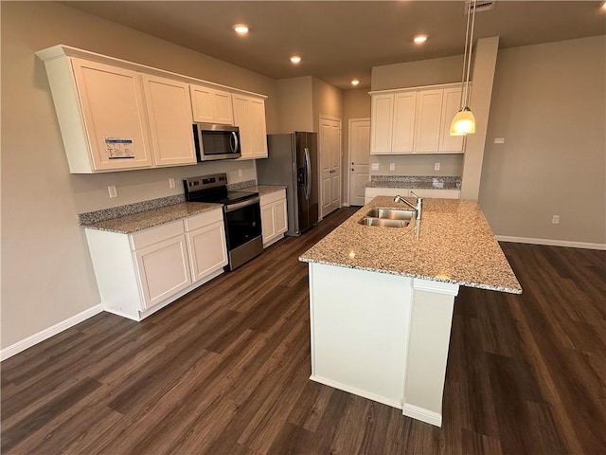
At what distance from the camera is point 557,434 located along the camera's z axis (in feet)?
5.18

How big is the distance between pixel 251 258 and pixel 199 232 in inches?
41.5

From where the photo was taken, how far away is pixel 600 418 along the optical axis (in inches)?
65.5

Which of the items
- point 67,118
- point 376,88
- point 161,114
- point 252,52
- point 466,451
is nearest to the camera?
point 466,451

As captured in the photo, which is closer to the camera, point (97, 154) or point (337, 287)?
point (337, 287)

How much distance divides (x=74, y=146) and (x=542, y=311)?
4.33 metres

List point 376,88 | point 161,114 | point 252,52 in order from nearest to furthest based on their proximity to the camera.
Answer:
point 161,114 → point 252,52 → point 376,88

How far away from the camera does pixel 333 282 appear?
1768 millimetres

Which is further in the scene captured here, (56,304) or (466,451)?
(56,304)

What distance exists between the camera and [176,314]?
2.85m

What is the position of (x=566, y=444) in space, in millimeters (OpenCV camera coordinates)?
(1361, 1116, 1526)

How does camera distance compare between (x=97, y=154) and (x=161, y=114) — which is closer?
(x=97, y=154)

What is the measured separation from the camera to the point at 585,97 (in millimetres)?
3850

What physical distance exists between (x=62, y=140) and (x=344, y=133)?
555 cm

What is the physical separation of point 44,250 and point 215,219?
1.51 metres

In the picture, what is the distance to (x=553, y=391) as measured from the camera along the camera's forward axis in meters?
1.85

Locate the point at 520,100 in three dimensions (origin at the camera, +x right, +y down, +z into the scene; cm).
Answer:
(301, -176, 409)

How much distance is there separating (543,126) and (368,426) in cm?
455

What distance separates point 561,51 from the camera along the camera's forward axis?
150 inches

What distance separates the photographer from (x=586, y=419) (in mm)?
1659

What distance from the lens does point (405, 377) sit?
1.68m

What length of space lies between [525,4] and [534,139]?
2039mm

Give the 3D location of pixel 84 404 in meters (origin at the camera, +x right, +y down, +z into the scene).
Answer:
(-1.38, 1.12, 1.88)
